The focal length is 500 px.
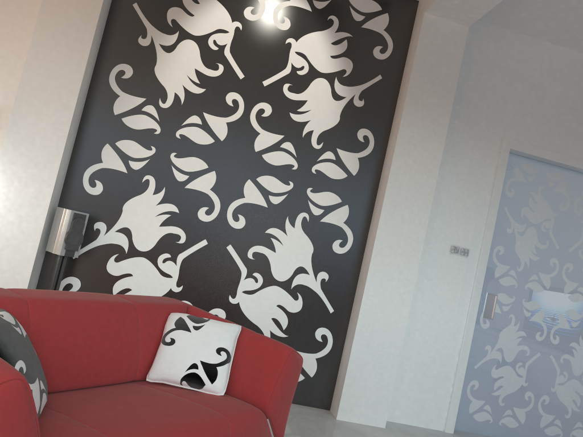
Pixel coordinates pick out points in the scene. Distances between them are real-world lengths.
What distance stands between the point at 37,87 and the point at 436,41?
10.1ft

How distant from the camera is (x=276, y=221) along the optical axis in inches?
159

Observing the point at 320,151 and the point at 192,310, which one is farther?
the point at 320,151

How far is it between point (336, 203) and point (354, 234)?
298 millimetres

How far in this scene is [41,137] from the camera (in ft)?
11.8

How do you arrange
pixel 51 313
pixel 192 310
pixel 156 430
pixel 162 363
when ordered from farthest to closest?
pixel 192 310, pixel 162 363, pixel 51 313, pixel 156 430

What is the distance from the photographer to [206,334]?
2.63 m

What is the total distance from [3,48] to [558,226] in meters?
4.80

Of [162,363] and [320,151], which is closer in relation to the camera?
[162,363]

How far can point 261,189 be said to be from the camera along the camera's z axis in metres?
4.03

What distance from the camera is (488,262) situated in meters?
4.43

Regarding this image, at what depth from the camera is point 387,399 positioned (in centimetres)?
394

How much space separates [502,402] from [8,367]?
13.7 ft

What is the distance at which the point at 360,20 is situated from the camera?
4.22m

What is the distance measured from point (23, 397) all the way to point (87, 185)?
8.86ft

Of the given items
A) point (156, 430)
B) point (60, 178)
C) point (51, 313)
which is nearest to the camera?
point (156, 430)

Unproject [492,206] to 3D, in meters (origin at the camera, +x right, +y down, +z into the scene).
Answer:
(1.72, -0.11, 4.33)

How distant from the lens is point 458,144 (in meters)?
4.32

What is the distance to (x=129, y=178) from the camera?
3864mm

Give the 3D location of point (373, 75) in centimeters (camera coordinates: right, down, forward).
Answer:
(68, -120, 422)

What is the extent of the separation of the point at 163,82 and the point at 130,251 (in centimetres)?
133

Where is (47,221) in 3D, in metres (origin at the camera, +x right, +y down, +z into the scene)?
(-1.75, 0.02, 3.62)

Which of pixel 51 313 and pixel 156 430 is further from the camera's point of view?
pixel 51 313
